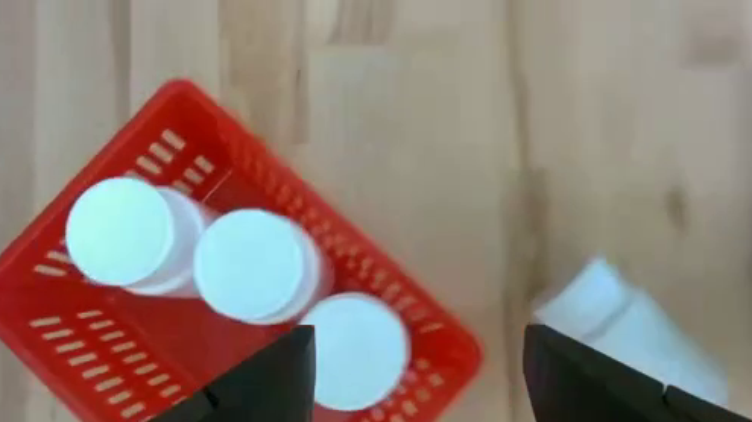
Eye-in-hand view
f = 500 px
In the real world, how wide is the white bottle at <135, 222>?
0.041 metres.

